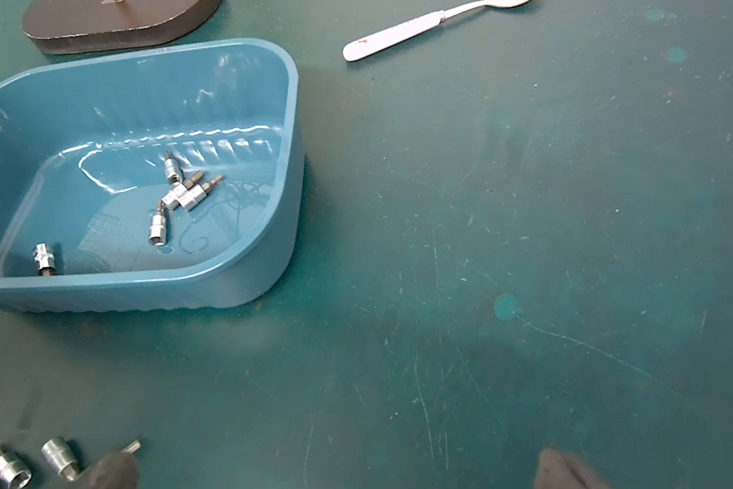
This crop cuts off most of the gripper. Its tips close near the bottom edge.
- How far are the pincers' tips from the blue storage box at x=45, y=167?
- About 35.8 centimetres
